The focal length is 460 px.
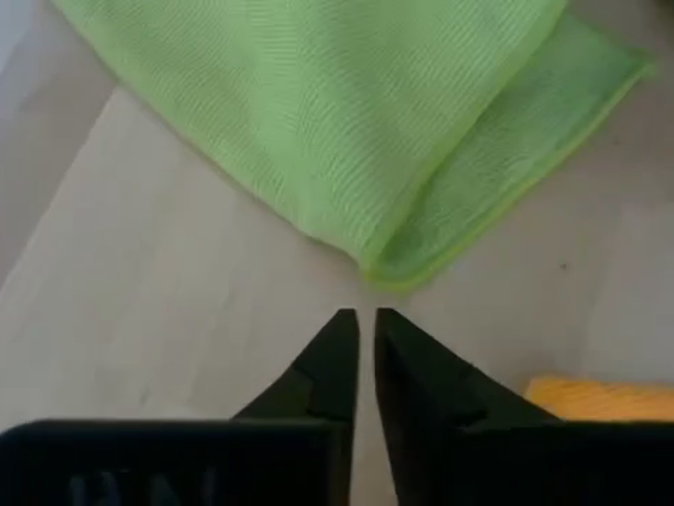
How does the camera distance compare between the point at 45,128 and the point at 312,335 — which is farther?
the point at 45,128

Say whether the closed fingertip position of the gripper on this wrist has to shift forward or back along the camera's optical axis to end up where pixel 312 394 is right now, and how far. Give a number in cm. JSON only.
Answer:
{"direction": "back", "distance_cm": 4.4}

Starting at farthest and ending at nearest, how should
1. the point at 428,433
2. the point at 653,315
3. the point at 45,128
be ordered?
the point at 45,128
the point at 653,315
the point at 428,433

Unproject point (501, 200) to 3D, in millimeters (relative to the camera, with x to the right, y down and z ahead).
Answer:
(55, -18, 154)

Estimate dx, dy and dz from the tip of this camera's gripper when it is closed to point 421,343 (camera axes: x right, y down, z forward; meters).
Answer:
(0.010, -0.003, -0.023)

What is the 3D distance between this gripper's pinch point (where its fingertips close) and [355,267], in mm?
46

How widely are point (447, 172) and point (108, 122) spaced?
12.7cm

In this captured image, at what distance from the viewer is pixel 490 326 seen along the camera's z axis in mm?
147

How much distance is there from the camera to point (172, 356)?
0.151m

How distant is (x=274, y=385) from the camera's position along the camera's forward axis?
6.8cm

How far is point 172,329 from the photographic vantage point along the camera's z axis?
0.501 ft

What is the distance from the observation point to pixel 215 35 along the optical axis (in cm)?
17.0

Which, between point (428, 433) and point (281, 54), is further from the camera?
point (281, 54)

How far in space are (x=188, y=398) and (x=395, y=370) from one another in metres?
0.095

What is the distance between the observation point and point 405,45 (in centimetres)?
15.2

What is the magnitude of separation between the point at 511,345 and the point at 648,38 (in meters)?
0.120

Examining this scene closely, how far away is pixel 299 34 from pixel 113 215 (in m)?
0.092

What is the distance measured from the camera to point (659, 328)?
144 mm

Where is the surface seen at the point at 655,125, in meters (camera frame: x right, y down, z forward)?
(0.108, -0.043, 0.158)

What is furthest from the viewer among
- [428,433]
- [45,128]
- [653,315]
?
[45,128]

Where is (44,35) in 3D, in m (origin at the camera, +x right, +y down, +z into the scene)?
(-0.119, -0.088, 0.179)

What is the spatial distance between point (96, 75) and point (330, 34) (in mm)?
94

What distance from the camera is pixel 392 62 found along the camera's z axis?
15.1 centimetres

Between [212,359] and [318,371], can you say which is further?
[212,359]

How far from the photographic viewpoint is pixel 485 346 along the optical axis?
0.146 m

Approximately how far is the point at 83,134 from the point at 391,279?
0.128 metres

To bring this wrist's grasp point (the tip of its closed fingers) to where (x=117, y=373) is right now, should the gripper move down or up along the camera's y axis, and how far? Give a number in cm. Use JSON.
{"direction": "down", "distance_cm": 2.1}
